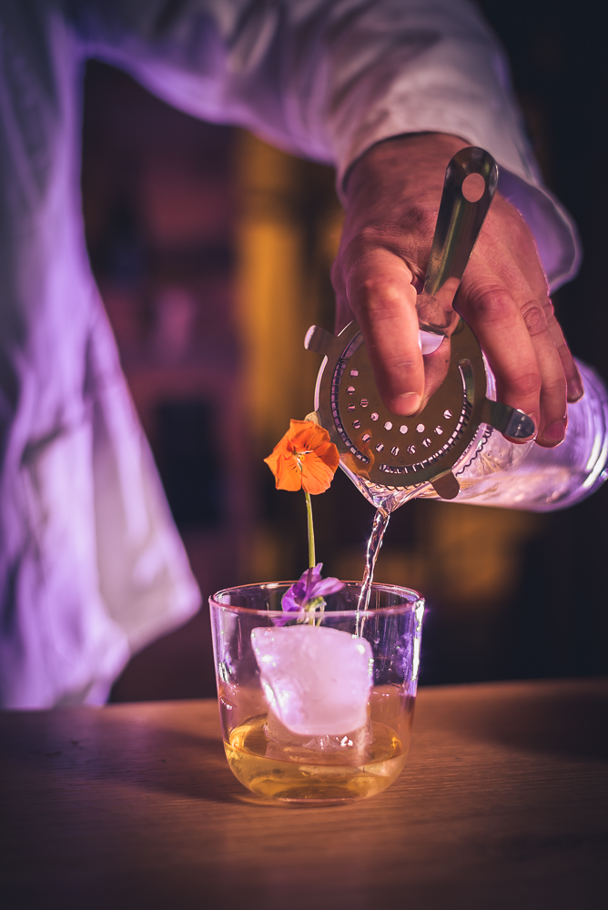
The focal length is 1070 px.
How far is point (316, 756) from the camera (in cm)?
42.2
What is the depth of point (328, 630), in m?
0.415
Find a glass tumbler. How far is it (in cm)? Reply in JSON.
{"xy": [317, 691], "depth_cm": 41.4}
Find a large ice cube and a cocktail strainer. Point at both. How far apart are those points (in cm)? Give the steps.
Large ice cube: at (315, 677), depth ≈ 41.4 cm
Cocktail strainer: at (461, 385), depth ≈ 44.1 cm
Difference across the image ≈ 13.0 cm
Depth difference = 44.1 − 41.4 = 2.7 cm
Straight-line distance = √(difference across the image² + depth difference²) = √(13.0² + 2.7²) = 13.3 cm
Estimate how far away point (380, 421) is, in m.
0.457
